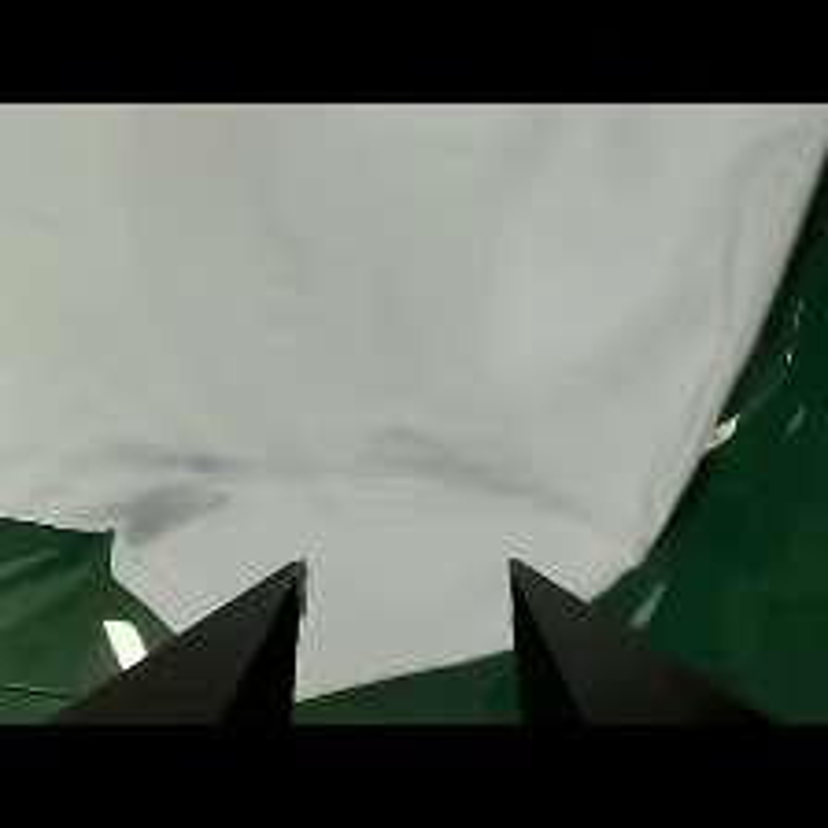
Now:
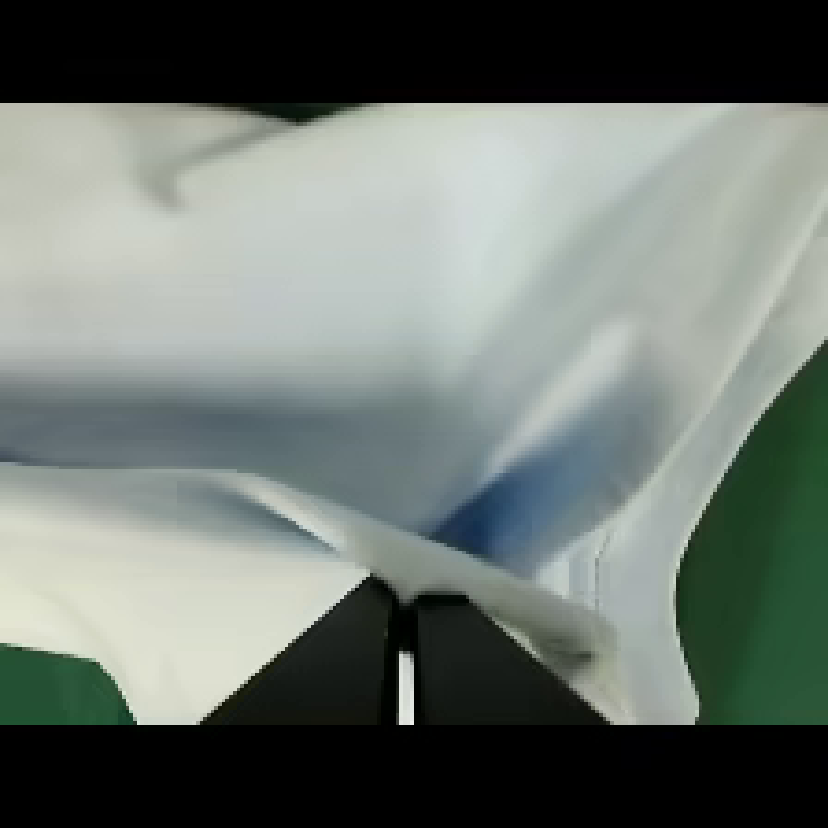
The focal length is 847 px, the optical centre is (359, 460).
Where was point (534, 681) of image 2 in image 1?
on the gripper
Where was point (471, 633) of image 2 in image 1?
on the gripper
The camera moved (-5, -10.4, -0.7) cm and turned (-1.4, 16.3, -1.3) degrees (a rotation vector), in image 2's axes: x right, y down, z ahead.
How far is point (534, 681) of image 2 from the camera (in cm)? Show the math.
Match in image 1: it moves with the camera, so can't triangulate
Depth: about 11.5 cm
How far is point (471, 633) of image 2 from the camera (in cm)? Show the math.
Match in image 1: it moves with the camera, so can't triangulate
Depth: about 13.5 cm
